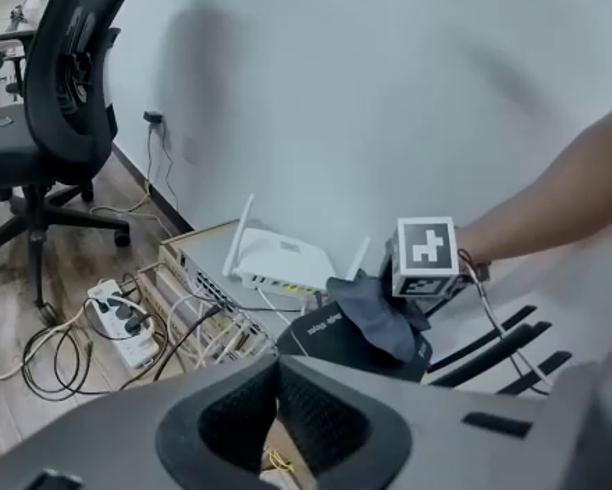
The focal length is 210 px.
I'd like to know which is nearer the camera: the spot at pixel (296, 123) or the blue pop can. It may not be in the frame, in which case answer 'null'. null
From where this photo was taken, how far away is the low wall socket? It may not be in the frame, in which case answer 'null'. 23.9 in
